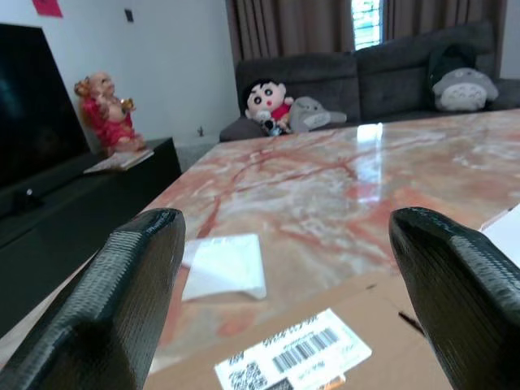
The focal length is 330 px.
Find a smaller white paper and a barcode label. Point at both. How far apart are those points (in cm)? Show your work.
Smaller white paper: pixel (225, 265), depth ≈ 37.4 cm
Barcode label: pixel (294, 354), depth ≈ 24.1 cm
Gap across the image ≈ 7.4 cm
Depth gap = 37.4 - 24.1 = 13.3 cm
Total distance = √(gap across the image² + depth gap²) = √(7.4² + 13.3²) = 15.2 cm
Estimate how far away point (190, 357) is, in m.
0.259
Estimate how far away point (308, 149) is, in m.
0.750
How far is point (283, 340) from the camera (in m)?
0.254
